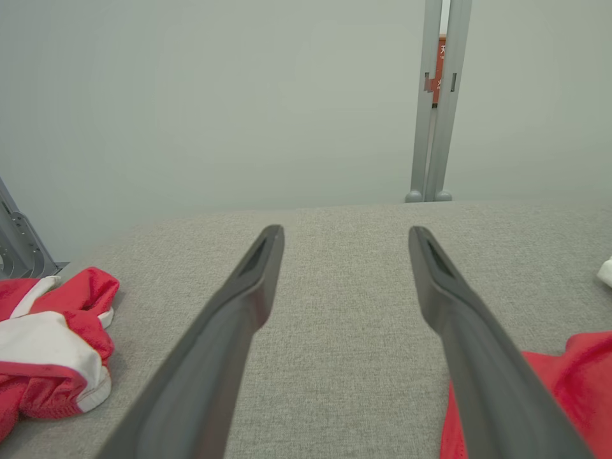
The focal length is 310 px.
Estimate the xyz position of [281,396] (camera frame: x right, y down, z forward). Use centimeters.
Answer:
(-1.6, 11.0, 20.9)

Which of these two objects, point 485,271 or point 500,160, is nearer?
point 485,271

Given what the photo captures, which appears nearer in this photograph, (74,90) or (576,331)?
(576,331)

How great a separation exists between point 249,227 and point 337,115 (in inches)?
14.27

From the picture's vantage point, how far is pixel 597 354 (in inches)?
6.99

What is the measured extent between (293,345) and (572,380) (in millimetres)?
185

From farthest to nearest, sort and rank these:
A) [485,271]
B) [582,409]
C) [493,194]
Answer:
[493,194], [485,271], [582,409]

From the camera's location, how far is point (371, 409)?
19.5 cm

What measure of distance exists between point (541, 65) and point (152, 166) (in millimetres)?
848

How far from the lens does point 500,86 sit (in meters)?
0.572

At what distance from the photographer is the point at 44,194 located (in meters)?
0.790

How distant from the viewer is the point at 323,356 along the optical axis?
0.228 metres

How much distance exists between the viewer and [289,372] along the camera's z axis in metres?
0.222

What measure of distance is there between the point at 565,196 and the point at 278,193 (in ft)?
2.278

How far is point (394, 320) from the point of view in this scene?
246 mm

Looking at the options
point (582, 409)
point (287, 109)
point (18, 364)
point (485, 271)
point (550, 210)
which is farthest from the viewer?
point (287, 109)

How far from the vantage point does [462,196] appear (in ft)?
2.332

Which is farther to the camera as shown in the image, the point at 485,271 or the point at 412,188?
the point at 412,188

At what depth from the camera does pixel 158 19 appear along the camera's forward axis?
573 millimetres

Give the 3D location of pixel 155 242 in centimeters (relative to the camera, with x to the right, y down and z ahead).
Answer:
(-18.3, 1.5, 39.8)

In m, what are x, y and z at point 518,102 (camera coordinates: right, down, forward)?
(0.436, -0.261, 0.585)

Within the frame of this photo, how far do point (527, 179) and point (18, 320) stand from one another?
860 mm

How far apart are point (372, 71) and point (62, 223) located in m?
0.841
